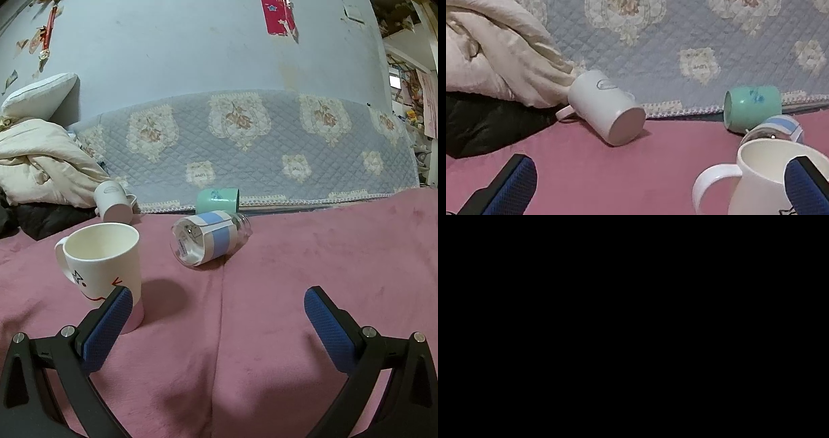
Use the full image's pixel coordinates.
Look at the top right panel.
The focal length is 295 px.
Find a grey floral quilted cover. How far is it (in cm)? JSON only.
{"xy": [732, 20], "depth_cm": 68.4}
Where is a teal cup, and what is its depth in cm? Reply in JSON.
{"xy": [752, 106], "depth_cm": 47.9}
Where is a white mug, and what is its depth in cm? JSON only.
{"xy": [607, 109], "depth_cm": 42.3}
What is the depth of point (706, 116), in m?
0.599
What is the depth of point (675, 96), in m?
0.628
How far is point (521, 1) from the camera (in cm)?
67.4
